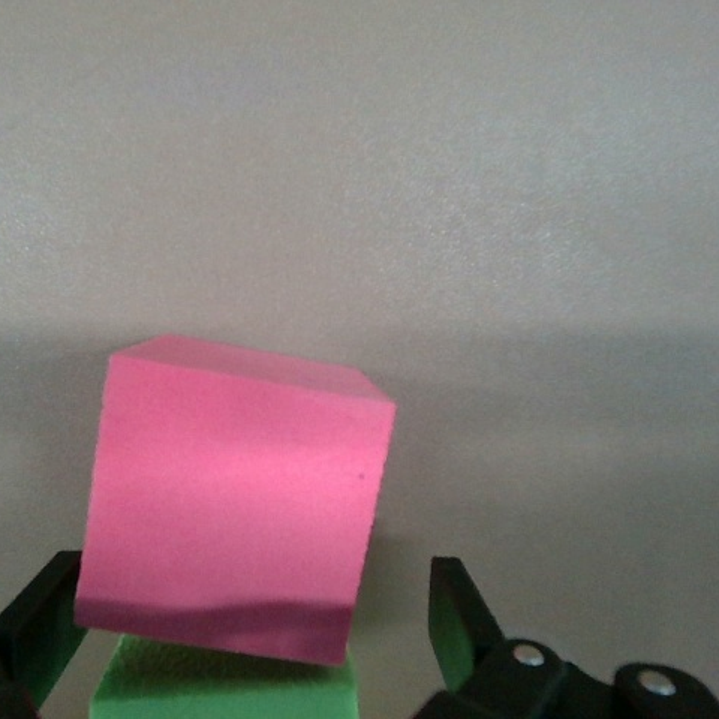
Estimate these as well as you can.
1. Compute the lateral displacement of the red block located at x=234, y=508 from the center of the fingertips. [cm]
left: 0.2 cm
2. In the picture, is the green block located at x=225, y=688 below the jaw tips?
yes
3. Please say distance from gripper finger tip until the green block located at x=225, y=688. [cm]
about 3.9 cm
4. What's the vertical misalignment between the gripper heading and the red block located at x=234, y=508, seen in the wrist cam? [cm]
up: 3.8 cm
